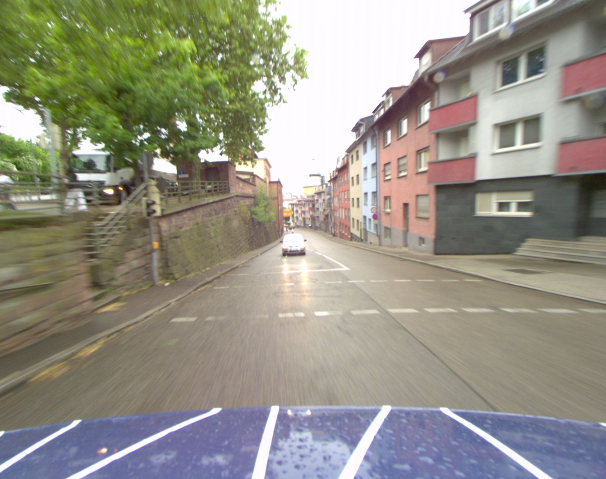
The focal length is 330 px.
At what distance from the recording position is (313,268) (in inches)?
576

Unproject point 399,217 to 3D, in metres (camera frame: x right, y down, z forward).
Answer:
(7.08, -1.70, 25.77)

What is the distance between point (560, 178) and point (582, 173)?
100cm

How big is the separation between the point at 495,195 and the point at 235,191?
18.7 m

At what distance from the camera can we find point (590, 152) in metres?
12.3

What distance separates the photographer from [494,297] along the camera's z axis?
328 inches

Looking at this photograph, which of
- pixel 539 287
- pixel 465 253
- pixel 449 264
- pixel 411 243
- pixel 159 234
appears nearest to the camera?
pixel 539 287

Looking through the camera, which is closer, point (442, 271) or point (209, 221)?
point (442, 271)

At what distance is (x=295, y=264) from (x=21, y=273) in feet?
42.5

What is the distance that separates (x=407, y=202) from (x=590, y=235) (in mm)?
11009

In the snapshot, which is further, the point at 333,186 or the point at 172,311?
the point at 333,186

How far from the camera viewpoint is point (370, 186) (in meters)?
34.8

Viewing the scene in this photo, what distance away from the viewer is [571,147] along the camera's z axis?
42.0 ft

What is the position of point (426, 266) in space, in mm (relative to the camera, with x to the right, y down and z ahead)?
(5341, 1207, 15154)

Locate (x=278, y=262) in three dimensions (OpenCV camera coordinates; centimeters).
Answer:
(-149, 129, 1824)

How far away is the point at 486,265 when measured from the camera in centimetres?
1391

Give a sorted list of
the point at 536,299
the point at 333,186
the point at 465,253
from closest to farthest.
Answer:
1. the point at 536,299
2. the point at 465,253
3. the point at 333,186

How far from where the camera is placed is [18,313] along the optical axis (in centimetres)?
443

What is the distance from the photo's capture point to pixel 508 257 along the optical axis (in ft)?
49.3

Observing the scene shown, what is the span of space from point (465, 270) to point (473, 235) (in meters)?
4.91

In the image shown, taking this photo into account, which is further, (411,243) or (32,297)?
(411,243)

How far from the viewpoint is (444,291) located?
902 cm

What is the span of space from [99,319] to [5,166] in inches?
2290
